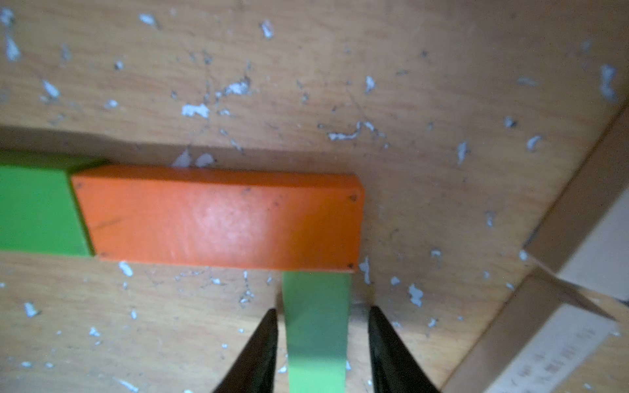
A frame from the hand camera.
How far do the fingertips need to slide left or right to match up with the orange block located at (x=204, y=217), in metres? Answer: left: 0.037
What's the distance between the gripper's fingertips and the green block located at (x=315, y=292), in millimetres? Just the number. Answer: 22
